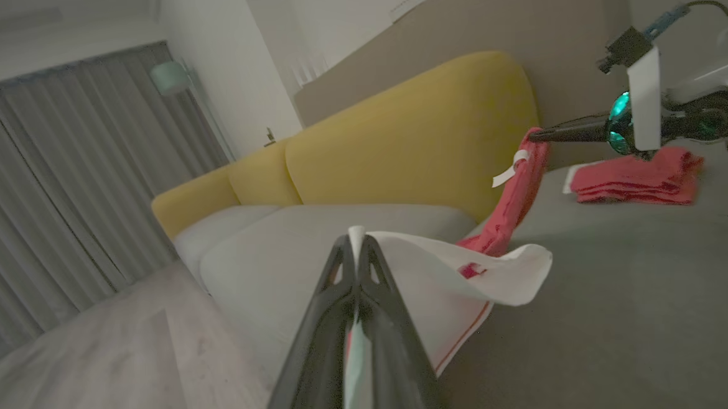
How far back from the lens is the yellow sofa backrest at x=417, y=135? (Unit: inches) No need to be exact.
approximately 34 in
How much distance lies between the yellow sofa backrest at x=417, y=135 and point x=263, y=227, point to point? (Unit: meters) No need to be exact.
approximately 0.77 m
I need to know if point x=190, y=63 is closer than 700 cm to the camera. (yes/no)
yes
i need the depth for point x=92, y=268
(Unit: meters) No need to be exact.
approximately 2.70 m
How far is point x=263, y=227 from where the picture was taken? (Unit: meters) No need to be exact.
approximately 1.27 m
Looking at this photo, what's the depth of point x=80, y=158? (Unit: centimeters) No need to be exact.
approximately 269 cm
